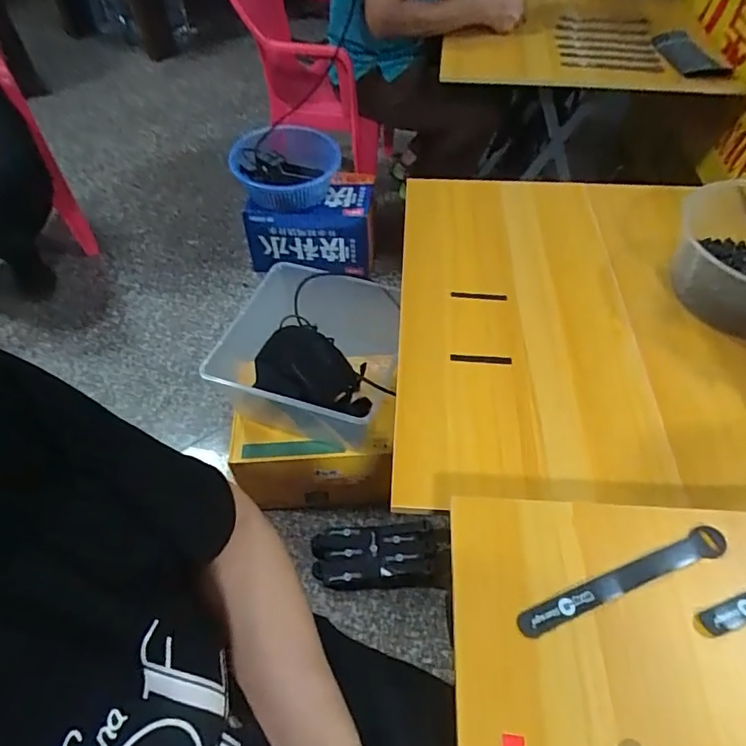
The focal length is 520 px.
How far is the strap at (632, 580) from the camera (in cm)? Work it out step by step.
Edge pixels: (517, 626), (723, 535)
Physical size: about 18.8 cm
Size in pixels = sqrt((723 - 517)^2 + (626 - 535)^2) = 225 px
Depth = focal length * physical size / size in pixels = 520 * 18.8 / 225 = 43.4 cm
